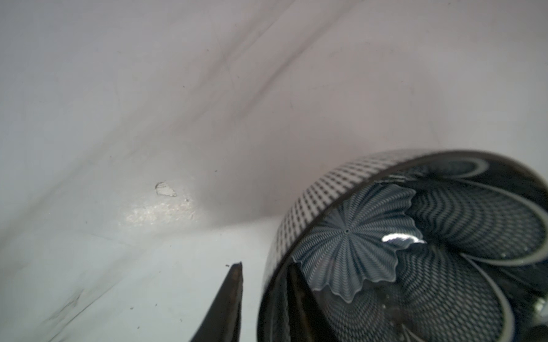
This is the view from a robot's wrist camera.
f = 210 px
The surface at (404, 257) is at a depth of 12.5cm.
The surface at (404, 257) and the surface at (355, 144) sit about 6.7cm from each other.
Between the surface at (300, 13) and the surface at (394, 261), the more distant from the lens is the surface at (394, 261).
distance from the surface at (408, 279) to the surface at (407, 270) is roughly 0.4cm
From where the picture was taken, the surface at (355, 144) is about 11.8cm away.
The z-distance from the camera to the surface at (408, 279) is 12.4cm.
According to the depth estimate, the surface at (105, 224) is 10.7cm from the camera.
